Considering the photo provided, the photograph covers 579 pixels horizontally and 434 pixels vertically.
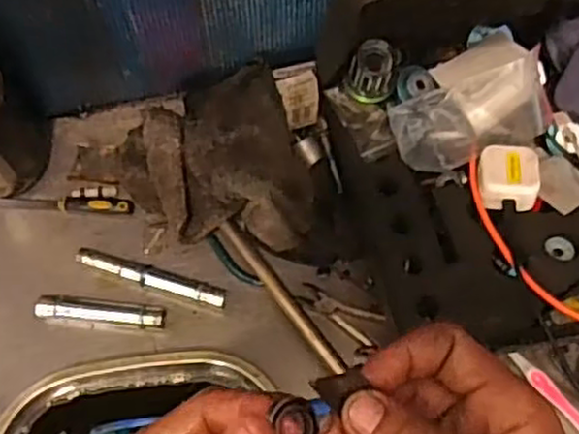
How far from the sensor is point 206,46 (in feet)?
1.985

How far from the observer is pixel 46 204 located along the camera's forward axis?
617mm

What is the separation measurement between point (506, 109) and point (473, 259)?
12.1 cm

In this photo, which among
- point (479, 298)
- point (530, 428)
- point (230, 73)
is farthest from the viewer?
point (230, 73)

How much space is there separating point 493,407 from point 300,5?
0.404 metres

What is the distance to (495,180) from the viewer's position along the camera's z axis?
53.7 centimetres

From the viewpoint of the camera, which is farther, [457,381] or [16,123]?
[16,123]

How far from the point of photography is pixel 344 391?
26.7cm

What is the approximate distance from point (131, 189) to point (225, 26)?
0.163m

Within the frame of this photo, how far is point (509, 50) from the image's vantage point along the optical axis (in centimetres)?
57.9

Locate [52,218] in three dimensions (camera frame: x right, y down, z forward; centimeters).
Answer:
(-20.3, 0.1, 61.1)

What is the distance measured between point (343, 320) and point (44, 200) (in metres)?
0.280

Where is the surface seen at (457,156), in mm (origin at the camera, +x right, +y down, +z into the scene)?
(133, -48, 553)

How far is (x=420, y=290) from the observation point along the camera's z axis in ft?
1.723

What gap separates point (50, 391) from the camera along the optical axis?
53.9 centimetres

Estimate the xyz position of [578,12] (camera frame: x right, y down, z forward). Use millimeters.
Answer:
(236, -168, 567)

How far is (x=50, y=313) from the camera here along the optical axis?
56.8 cm

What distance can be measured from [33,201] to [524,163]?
1.356ft

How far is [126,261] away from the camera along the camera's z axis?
23.59 inches

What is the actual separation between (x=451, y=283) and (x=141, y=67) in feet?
1.052

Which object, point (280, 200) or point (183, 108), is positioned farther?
point (183, 108)

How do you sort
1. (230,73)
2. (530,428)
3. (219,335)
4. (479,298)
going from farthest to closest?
(230,73) > (219,335) > (479,298) > (530,428)

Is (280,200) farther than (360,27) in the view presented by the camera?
No
